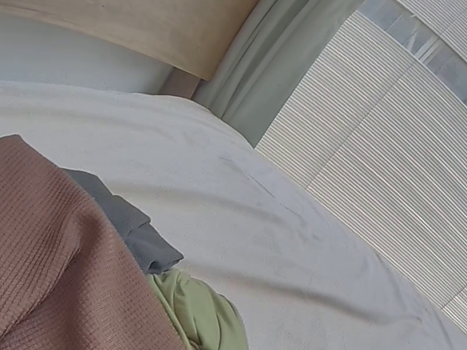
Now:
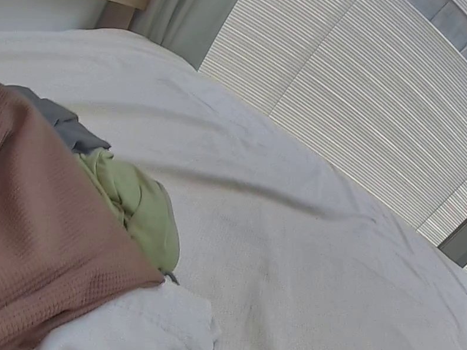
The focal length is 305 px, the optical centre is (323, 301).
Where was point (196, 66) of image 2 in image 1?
[253, 144]
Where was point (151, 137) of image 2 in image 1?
[216, 233]
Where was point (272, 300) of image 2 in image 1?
out of view
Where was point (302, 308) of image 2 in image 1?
out of view
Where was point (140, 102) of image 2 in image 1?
[203, 188]
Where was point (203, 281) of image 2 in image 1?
out of view
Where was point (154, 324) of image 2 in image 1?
out of view
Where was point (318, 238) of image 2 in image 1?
out of view
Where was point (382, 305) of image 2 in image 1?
out of view
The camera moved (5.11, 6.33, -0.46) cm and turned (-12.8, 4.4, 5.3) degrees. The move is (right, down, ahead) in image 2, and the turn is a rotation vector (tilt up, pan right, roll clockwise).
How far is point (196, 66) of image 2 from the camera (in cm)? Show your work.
Match in image 1: (253, 144)
Lens distortion: too large to triangulate
Depth by eye ≈ 81.8 cm
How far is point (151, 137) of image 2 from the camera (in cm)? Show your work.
Match in image 1: (216, 233)
Lens distortion: too large to triangulate
Depth by eye ≈ 34.3 cm
